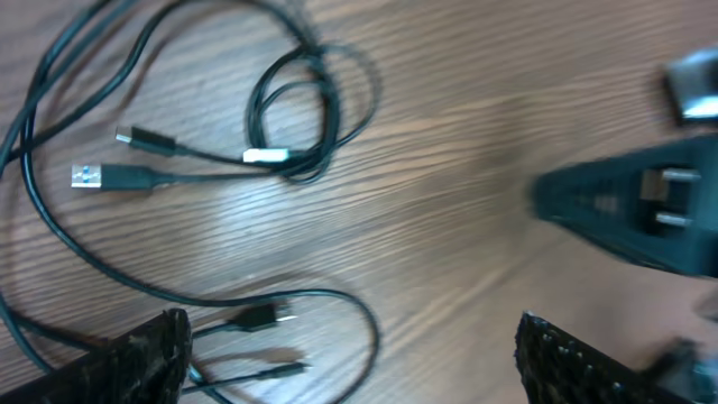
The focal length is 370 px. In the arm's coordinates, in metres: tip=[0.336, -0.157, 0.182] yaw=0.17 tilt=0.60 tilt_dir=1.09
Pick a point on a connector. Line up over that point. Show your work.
Connector: pixel (263, 315)
Going straight down, the gripper lands at: (260, 249)
Error right in the image ≈ 0.002 m
Error up in the image ≈ -0.049 m
Image right, in the arm's axes = (cos(yaw), sin(yaw)) = (cos(0.17), sin(0.17)) = (0.986, 0.169)
Image up, in the arm's axes = (-sin(yaw), cos(yaw)) = (-0.169, 0.986)
Move = error right × image right + error up × image up = 0.002 × (0.986, 0.169) + (-0.049) × (-0.169, 0.986) = (0.010, -0.048) m
Goal = tip + move = (0.336, -0.157) + (0.010, -0.048) = (0.346, -0.205) m
Length of the move = √(0.010² + (-0.048)²) = 0.049 m
Already lined up (within 0.02 m)? 0.049 ≥ 0.02, so no
